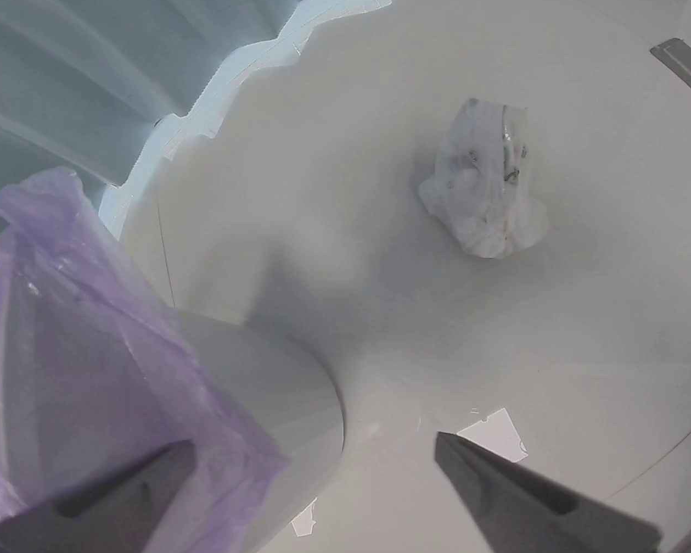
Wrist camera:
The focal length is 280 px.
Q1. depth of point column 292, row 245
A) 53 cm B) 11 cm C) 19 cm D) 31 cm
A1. D

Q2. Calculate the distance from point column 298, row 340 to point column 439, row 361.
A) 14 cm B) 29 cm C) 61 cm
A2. A

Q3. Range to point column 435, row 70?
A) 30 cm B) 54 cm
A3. A

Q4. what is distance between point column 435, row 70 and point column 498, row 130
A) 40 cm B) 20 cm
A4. B

